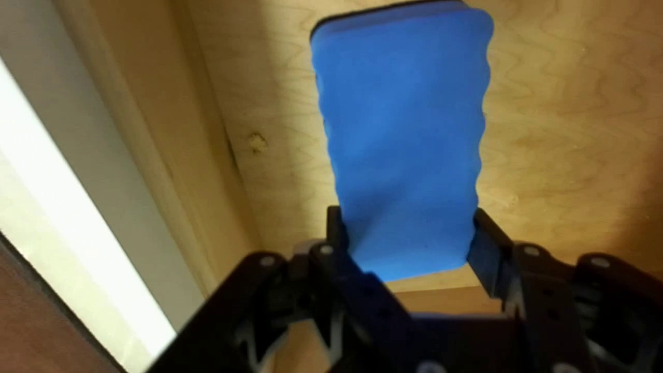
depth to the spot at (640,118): 0.271 meters
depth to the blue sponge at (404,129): 0.131 meters
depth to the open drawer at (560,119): 0.269 meters
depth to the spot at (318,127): 0.263 meters
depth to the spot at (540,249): 0.124 meters
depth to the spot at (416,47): 0.119 meters
